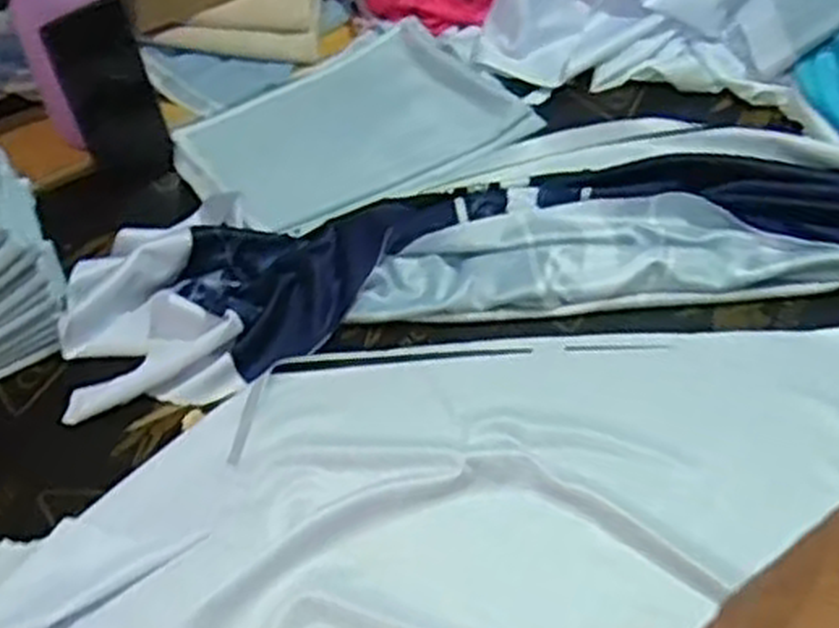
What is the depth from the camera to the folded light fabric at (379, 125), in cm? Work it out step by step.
Edge pixels: (199, 194), (486, 72)
Actual size across the line of sight ≈ 29.5 cm
Apparent size = √((486 − 199)² + (194 − 72)²) = 312 px
Focal length ≈ 940 px
Depth = focal length × actual size / apparent size = 940 × 29.5 / 312 = 88.9 cm
